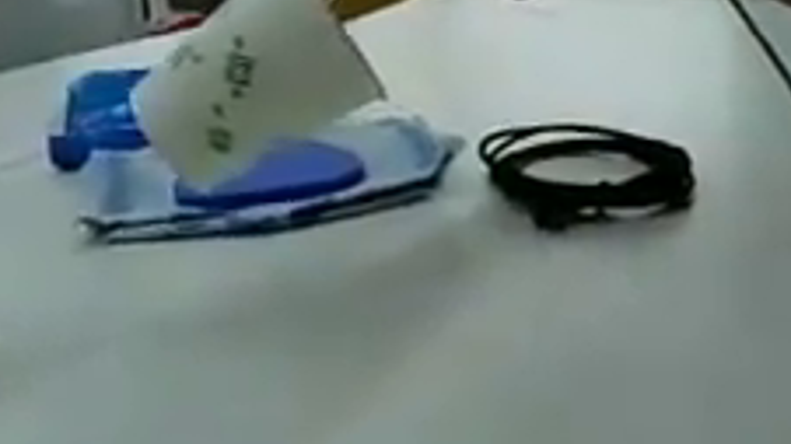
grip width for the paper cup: 5.3 cm
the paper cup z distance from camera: 26.1 cm
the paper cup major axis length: 8.3 cm
